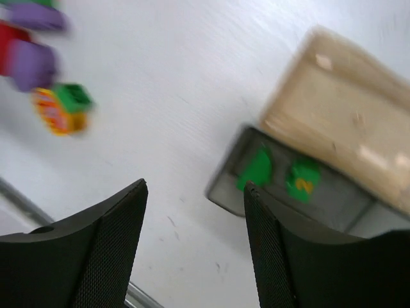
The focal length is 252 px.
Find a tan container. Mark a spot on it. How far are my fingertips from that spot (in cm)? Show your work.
Where the fingertips would meet: at (194, 185), depth ≈ 14.9 cm
Tan container: at (333, 109), depth ≈ 23.6 cm
Forward = object depth − fingertip depth = 23.6 − 14.9 = 8.7 cm
Right of the fingertips ≈ 12.8 cm
Down from the fingertips ≈ -6.2 cm
Total distance = √(forward² + right² + down²) = √(8.7² + 12.8² + (-6.2)²) = 16.7 cm
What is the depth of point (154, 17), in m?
0.26
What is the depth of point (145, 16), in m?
0.26
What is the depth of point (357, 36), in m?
0.21
